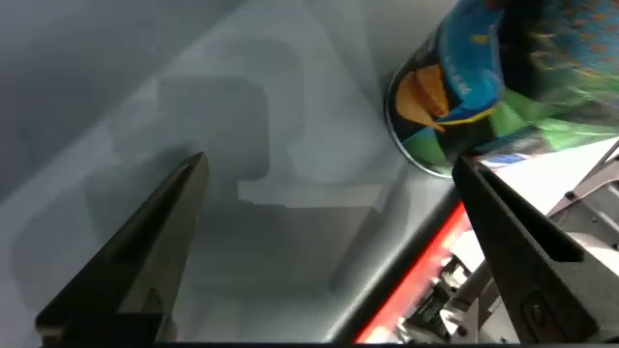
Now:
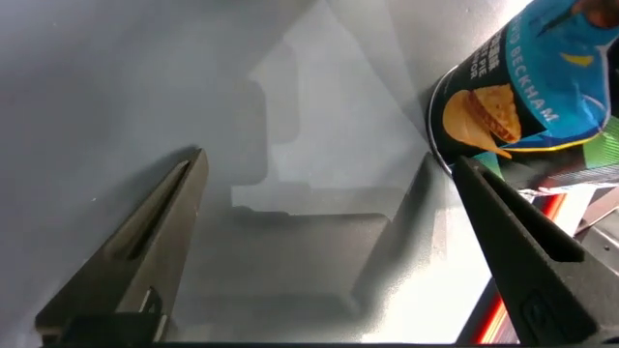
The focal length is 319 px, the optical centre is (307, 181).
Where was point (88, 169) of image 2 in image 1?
[152, 31]
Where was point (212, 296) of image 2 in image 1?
[243, 139]
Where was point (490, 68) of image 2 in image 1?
moved
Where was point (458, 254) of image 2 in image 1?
hidden
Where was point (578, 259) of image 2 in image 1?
on the gripper
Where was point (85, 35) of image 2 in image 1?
out of view
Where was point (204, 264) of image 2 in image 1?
[239, 114]
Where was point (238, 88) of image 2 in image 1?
out of view
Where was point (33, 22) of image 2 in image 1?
out of view
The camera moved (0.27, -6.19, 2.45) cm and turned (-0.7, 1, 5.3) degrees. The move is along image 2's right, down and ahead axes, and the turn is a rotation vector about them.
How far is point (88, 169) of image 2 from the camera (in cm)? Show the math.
Same point in image 1: (152, 31)
Lens distortion: small
Without the rotation = (152, 31) rotated by (0.7, -1, -5.3) degrees = (131, 40)
Parallax in y = 40 - 169 = -129 px
Pixels from centre = 40 - 181 = -141 px
Depth = (focal length * move down - pixels from centre * move ahead) / parallax = (319 * (-6.19) - (-141) * 2.45) / (-129) = (-1974.61 - (-345.45)) / (-129) = -1629.16 / (-129) = 12.6 cm
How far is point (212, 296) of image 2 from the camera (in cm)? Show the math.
Same point in image 1: (243, 139)
Lens distortion: small
Without the rotation = (243, 139) rotated by (0.7, -1, -5.3) degrees = (233, 141)
Parallax in y = 141 - 296 = -155 px
Pixels from centre = 141 - 181 = -40 px
Depth = (focal length * move down - pixels from centre * move ahead) / parallax = (319 * (-6.19) - (-40) * 2.45) / (-155) = (-1974.61 - (-98)) / (-155) = -1876.61 / (-155) = 12.1 cm
